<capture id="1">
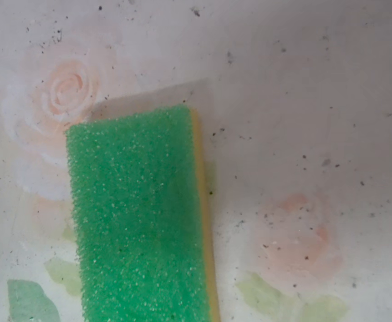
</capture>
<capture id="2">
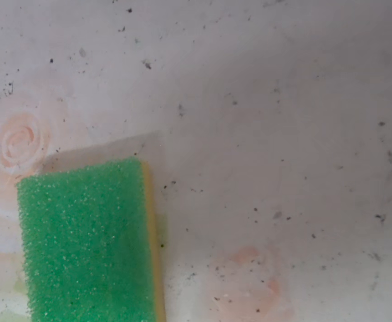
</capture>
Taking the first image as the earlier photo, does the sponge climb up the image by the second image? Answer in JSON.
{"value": "no"}
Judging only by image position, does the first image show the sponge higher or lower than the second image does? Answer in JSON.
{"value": "higher"}
